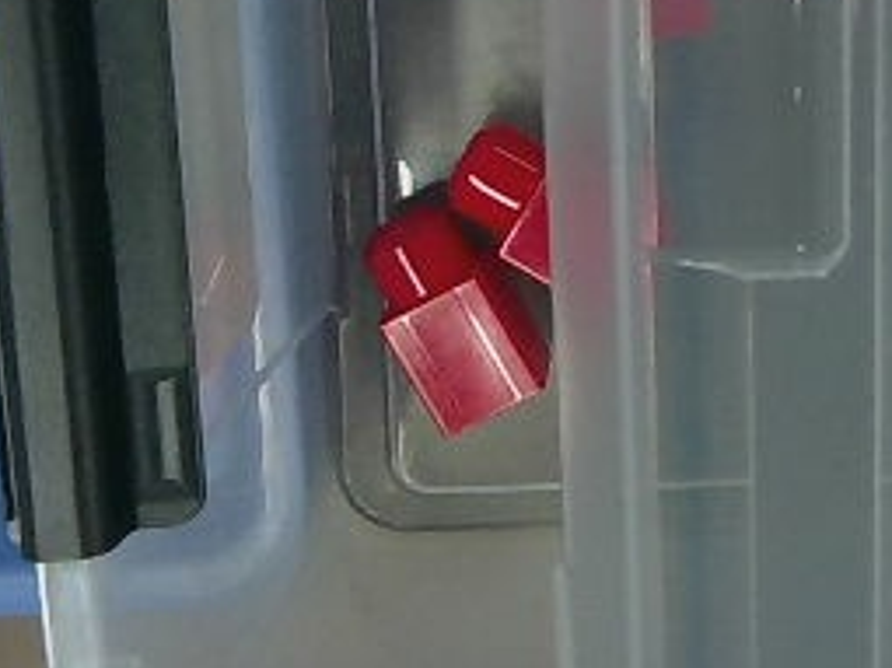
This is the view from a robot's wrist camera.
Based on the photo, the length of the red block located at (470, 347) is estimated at 2.3in.
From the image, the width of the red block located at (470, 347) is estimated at 1.4in.
